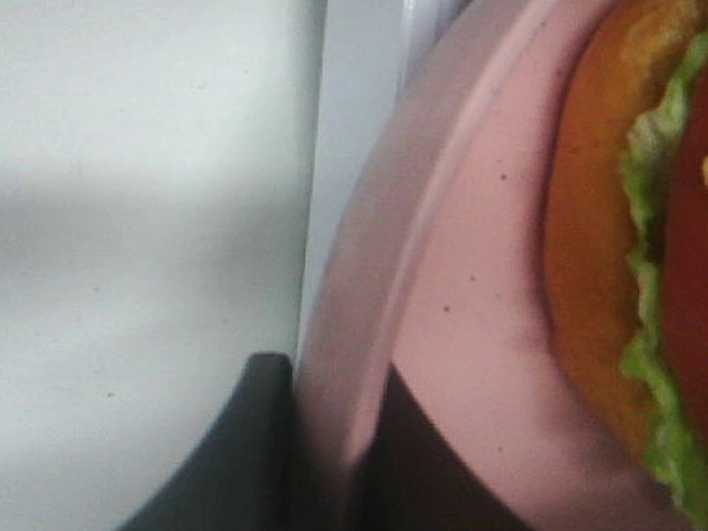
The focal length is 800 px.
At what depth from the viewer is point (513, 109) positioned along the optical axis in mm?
140

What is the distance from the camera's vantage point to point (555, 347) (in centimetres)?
15.5

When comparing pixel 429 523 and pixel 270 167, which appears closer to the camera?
pixel 429 523

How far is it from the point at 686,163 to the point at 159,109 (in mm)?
100

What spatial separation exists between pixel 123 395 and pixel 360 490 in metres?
0.092

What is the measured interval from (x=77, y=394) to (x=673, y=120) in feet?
0.405

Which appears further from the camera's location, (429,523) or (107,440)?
(107,440)

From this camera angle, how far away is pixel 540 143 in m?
0.145

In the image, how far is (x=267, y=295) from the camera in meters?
0.182

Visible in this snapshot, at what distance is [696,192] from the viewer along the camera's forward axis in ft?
0.405

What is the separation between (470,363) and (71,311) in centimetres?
8.0

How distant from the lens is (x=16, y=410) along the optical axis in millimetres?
159

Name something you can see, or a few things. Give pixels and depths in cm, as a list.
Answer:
- pink plate [475,251]: 14.4 cm
- burger [699,235]: 12.4 cm

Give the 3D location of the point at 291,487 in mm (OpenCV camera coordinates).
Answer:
(-6, 22, 82)

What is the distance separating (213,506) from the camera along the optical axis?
7.7cm

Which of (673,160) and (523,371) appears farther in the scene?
(523,371)

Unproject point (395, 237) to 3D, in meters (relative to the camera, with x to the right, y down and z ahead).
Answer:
(0.005, -0.003, 0.088)

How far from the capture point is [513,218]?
147 millimetres
